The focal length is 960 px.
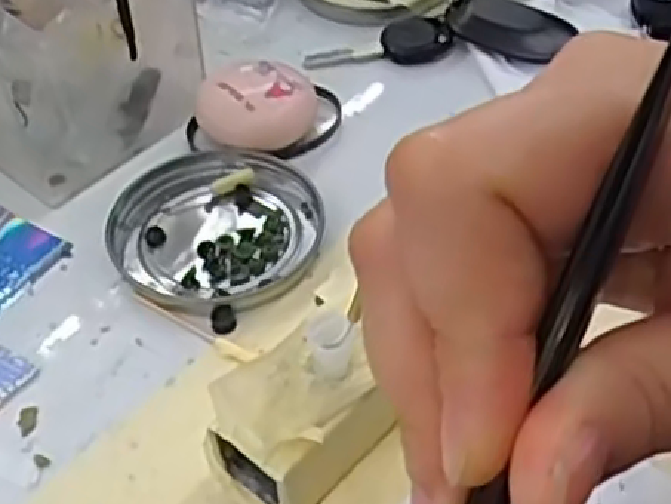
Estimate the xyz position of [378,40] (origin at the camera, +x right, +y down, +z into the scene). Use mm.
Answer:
(20, -97, 451)

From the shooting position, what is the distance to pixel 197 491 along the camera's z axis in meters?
0.30

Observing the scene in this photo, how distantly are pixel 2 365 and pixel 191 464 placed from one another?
82 millimetres

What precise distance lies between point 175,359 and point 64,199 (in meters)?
0.10

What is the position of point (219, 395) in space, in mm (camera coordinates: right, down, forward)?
(-33, 41, 276)

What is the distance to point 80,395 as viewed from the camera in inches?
13.01

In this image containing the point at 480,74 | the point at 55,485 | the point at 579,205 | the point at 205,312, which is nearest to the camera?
the point at 579,205

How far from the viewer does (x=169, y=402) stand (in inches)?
12.84

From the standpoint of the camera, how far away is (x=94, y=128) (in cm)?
40.4

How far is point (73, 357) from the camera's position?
34.2 cm

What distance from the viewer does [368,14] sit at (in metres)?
0.46

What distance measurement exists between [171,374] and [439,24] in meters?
0.22

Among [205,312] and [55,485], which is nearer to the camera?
[55,485]

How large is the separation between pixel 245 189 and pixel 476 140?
10.77 inches

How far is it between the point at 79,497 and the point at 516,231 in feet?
0.74

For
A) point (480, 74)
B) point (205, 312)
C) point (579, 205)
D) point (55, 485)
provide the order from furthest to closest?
point (480, 74) > point (205, 312) > point (55, 485) > point (579, 205)

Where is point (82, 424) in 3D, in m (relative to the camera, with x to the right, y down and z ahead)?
(-0.083, 0.057, 0.322)

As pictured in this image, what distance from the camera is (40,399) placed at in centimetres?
33.0

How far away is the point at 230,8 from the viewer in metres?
0.47

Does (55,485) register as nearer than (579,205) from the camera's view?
No

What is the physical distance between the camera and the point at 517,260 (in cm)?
12.1

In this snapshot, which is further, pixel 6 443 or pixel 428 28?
pixel 428 28
